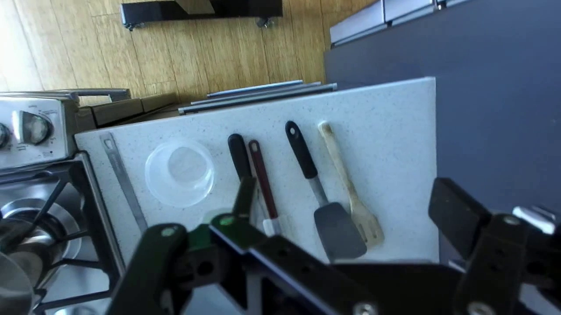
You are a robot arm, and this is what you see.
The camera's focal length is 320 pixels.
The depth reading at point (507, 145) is 49.4 cm.
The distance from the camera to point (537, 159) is 44.7 cm.
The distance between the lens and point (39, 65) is 136.3 cm.
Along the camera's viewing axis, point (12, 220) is 55.5 cm out.
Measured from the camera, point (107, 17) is 134.2 cm away.
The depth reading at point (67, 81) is 138.2 cm.
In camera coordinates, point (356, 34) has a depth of 115.7 cm.
